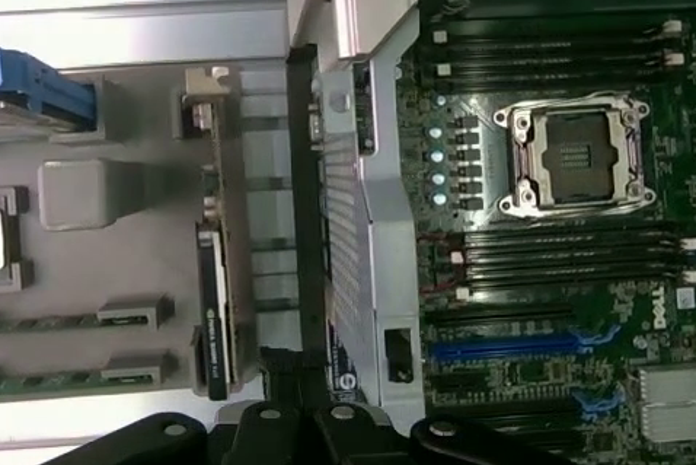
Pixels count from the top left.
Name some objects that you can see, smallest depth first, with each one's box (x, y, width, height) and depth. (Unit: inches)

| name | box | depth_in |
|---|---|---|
| gray plastic block | [38, 159, 81, 71] | 9.1 |
| gray plastic block | [96, 296, 77, 33] | 13.6 |
| gray plastic block | [100, 354, 69, 32] | 13.6 |
| gray plastic block | [50, 79, 83, 67] | 14.1 |
| metal CPU socket | [494, 95, 161, 124] | 14.2 |

